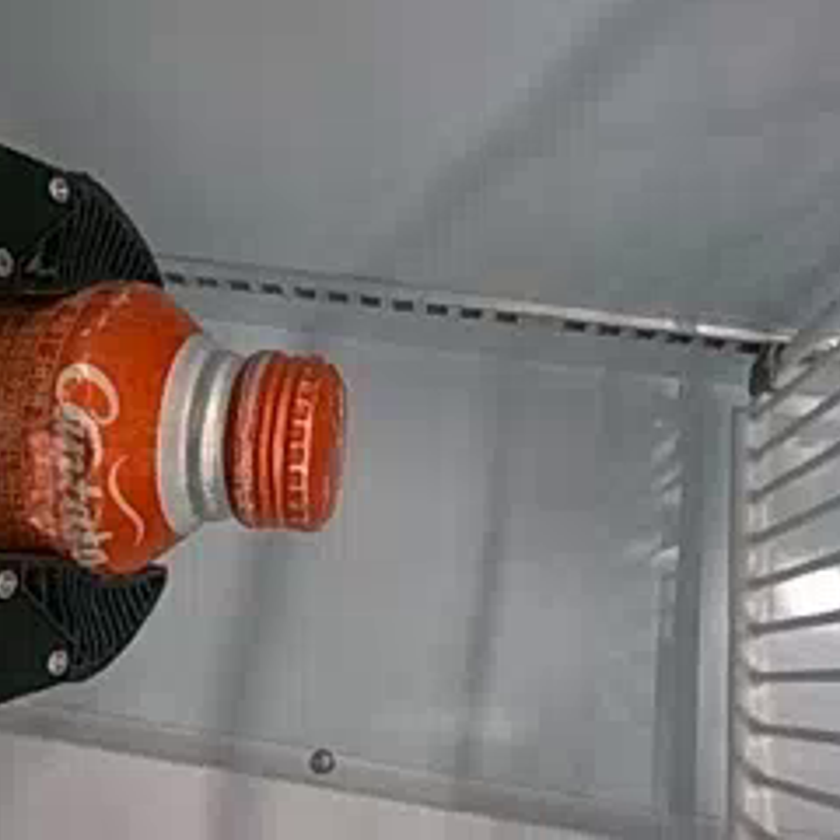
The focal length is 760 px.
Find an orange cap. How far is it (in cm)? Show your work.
Location: (292, 439)
Edge pixels: (278, 525), (291, 354)
Apparent size = √((291 - 278)² + (525 - 354)²) = 171 px
True size ≈ 3.7 cm
Distance from the camera = focal length × true size / apparent size = 760 × 3.7 / 171 = 16.4 cm
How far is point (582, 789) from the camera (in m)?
0.290
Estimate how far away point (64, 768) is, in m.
0.281
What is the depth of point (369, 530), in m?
0.320
